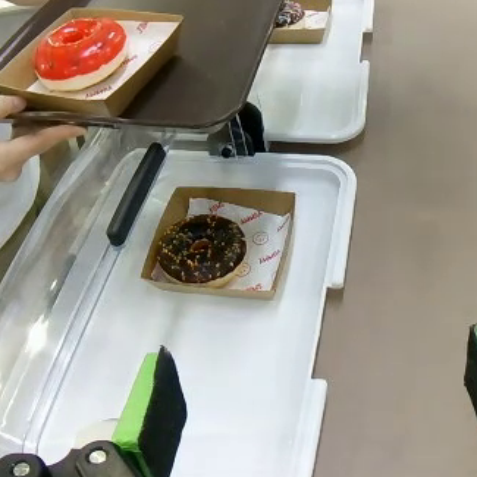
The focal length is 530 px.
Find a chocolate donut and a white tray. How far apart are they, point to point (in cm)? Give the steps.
Chocolate donut: at (203, 250), depth ≈ 54.6 cm
White tray: at (310, 88), depth ≈ 75.1 cm
Offset across the image ≈ 24.4 cm
Depth offset = 75.1 - 54.6 = 20.5 cm
Distance = √(offset across the image² + depth offset²) = √(24.4² + 20.5²) = 31.9 cm
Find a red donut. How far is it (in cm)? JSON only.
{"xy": [85, 49], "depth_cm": 43.7}
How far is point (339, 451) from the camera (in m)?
0.416
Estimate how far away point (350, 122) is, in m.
0.675
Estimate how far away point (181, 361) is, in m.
0.478
